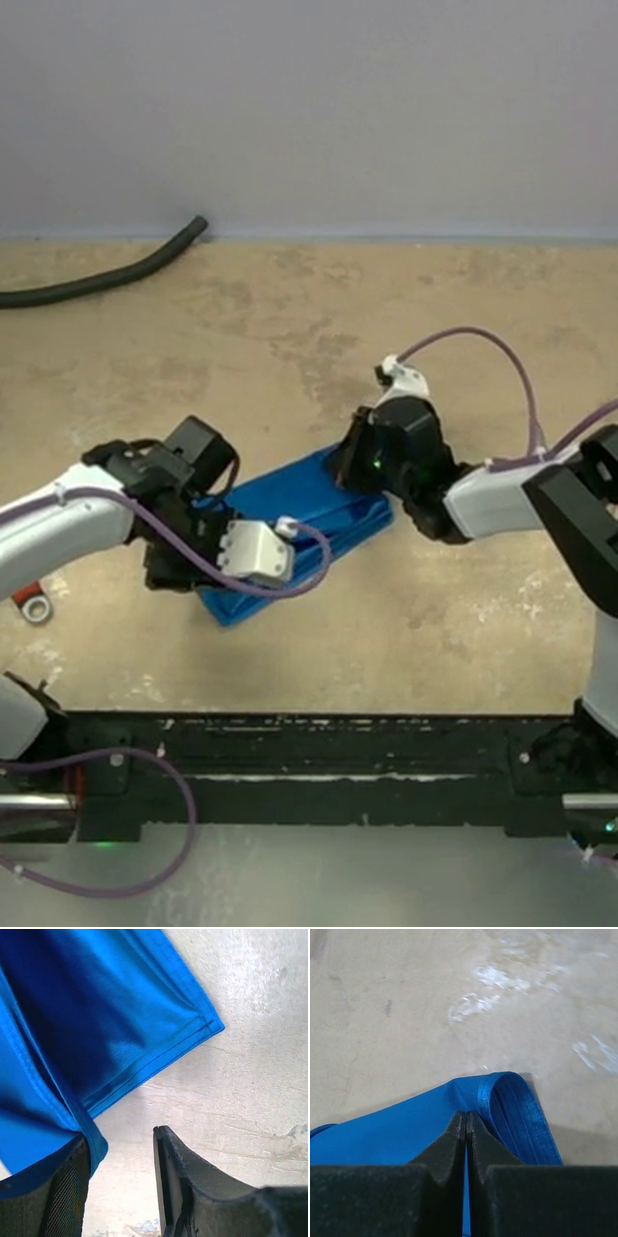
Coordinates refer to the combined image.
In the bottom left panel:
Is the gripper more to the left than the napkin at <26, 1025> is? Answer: no
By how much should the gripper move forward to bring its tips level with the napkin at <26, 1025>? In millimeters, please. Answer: around 39 millimetres
